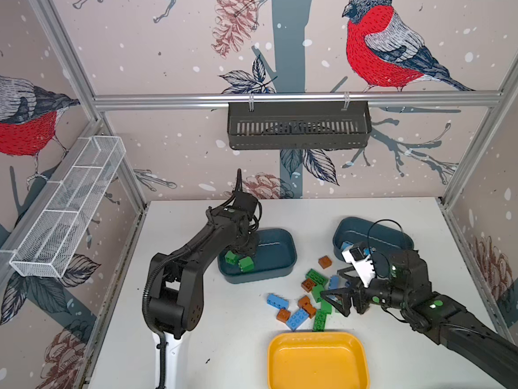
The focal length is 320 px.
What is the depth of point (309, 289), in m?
0.981
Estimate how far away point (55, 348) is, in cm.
81.1
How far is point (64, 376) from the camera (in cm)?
84.2
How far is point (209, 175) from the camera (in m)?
1.208
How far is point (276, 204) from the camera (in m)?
1.269
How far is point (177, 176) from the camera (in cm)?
121.8
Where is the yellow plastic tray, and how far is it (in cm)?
(304, 367), 84.5 cm
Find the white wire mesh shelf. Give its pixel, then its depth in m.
(77, 193), 0.841 m
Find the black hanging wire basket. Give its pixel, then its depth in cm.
(257, 125), 110.1 cm
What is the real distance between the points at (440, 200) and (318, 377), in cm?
87.1
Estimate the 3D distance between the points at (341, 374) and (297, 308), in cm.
21.5
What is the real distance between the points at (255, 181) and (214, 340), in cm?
60.3
